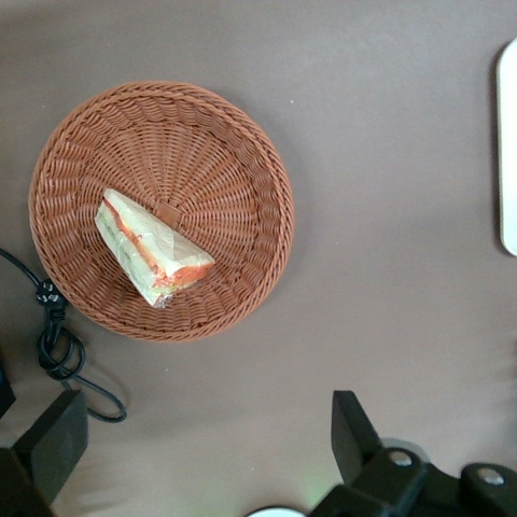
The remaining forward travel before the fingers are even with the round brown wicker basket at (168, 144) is 34.6 centimeters.
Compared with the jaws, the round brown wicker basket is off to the left.
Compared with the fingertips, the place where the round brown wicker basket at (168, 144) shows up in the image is higher.
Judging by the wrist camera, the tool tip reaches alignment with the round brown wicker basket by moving up.
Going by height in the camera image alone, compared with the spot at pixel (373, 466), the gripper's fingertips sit higher.
